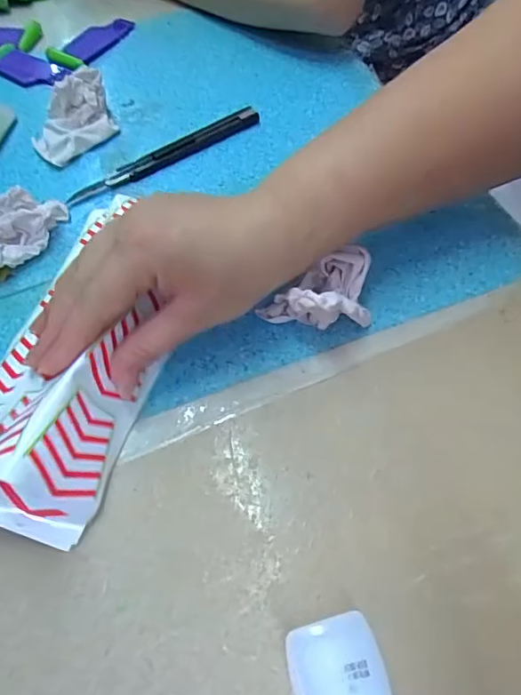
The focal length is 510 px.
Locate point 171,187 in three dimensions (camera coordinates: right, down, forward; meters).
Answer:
(-0.067, -0.121, 0.383)

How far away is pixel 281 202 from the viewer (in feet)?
0.859

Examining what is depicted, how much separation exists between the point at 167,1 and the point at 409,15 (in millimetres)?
277

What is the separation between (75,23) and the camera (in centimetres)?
55.0

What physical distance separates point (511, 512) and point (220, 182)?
0.287m

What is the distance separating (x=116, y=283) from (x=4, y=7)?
50.2 cm

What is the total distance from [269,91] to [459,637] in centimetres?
41.8

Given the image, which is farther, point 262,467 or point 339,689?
point 262,467

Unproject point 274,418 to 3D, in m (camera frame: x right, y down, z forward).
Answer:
(0.007, 0.038, 0.271)

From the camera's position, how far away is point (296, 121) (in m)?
0.414

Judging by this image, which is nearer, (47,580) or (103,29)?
(47,580)

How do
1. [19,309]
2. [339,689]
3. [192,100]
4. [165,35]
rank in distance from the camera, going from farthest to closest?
[165,35] → [192,100] → [19,309] → [339,689]

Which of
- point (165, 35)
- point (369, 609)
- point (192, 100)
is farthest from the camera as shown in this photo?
point (165, 35)

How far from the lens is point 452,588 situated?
222 mm

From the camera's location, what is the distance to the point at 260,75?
1.484 feet

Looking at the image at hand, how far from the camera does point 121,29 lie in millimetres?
510

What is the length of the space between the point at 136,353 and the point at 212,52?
0.364m

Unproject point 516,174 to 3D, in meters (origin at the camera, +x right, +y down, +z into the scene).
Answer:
(0.154, -0.104, 0.305)

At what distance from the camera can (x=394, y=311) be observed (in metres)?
0.306

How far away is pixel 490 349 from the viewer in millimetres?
288

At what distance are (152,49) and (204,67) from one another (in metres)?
0.066

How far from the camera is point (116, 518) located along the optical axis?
0.247 m

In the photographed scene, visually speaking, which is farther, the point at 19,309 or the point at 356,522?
the point at 19,309
